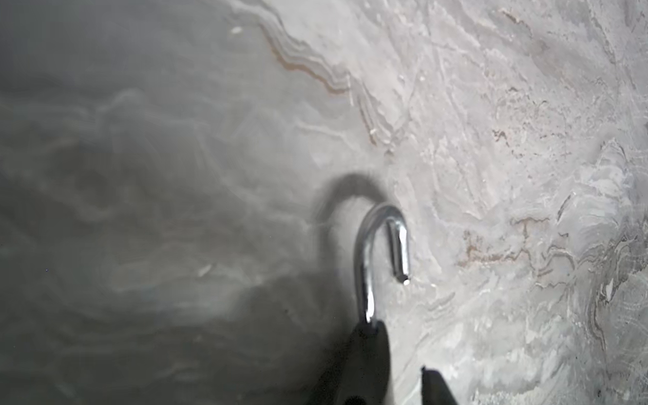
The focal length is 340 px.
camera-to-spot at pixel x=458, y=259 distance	5 inches
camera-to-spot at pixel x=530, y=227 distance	6 inches
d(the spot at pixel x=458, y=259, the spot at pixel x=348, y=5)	4 inches
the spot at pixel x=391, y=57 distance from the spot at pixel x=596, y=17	8 inches
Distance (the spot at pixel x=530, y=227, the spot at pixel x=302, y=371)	5 inches
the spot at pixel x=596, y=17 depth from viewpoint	8 inches
